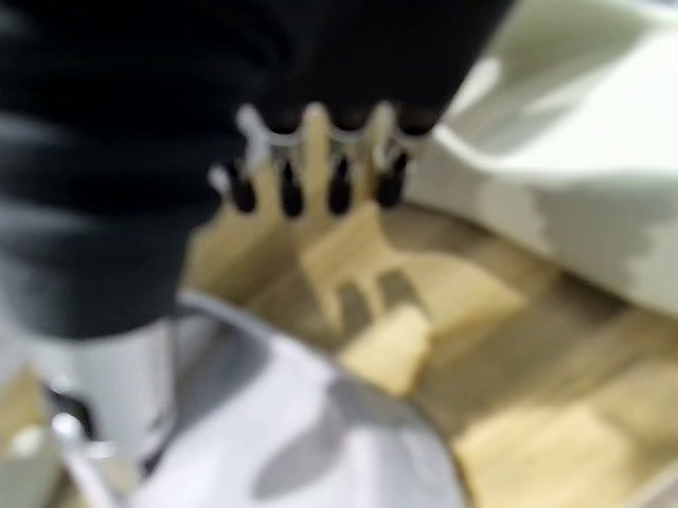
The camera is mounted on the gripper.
The distance from the camera to the spot at pixel (616, 363) is 150 millimetres.
In the real scene, the spot at pixel (598, 36) and the spot at pixel (405, 85) are separated by 159 millimetres, point to point.
Ranking the spot at pixel (624, 432) and the spot at pixel (665, 206) by depth, the farther comes out as the spot at pixel (624, 432).
